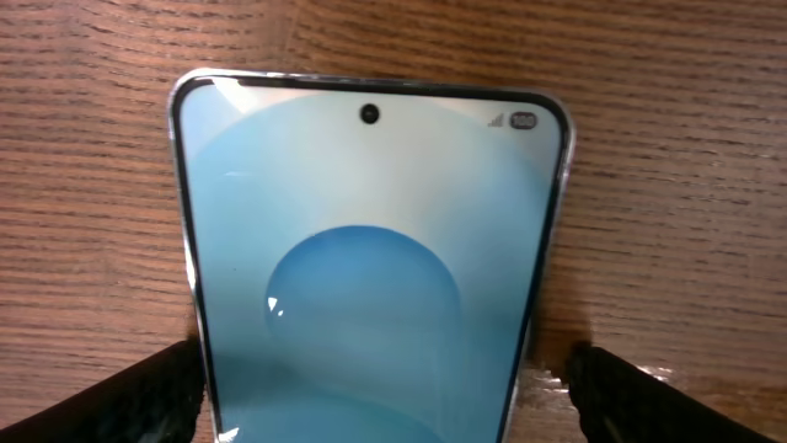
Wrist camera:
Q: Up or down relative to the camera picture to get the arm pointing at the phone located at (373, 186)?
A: Up
